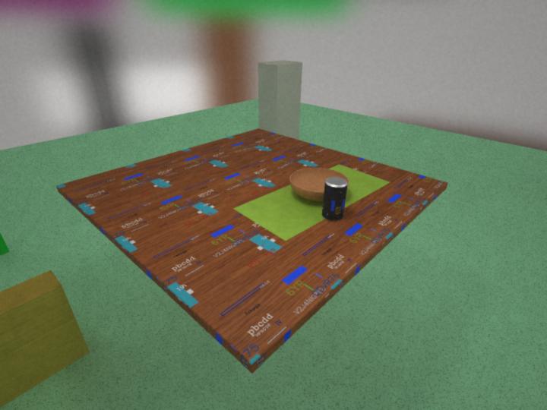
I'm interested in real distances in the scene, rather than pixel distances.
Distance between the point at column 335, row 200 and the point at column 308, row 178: 27cm
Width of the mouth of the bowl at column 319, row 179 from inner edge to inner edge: 20cm
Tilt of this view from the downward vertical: 61°
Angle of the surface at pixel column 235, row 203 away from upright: 90°
